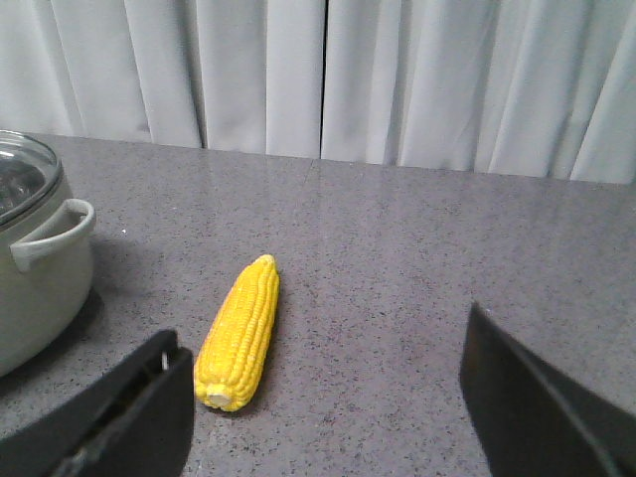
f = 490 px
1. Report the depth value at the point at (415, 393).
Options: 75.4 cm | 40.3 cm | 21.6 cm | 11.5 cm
40.3 cm
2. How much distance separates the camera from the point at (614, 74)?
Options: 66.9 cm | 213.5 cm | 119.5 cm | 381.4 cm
66.9 cm
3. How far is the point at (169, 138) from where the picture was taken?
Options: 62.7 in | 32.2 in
32.2 in
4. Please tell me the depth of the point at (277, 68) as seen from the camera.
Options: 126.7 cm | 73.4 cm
73.4 cm
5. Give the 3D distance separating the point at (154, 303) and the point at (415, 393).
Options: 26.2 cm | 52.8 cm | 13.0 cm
26.2 cm
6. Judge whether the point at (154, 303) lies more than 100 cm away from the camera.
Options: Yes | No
No
